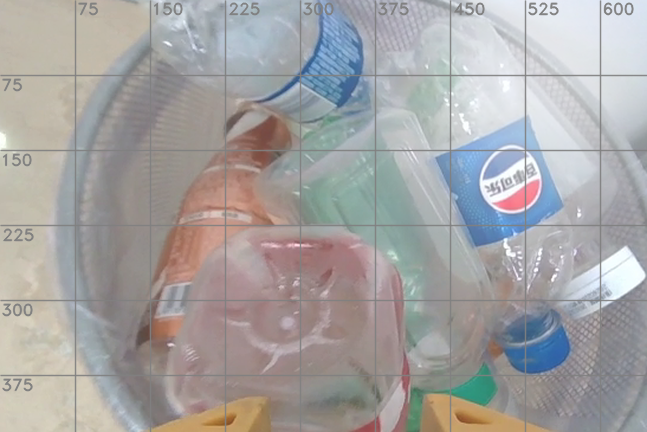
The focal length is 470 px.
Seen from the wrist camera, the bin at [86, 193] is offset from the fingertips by 4 inches to the left.
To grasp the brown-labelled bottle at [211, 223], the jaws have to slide left.
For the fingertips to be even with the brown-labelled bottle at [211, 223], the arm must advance 4 inches.
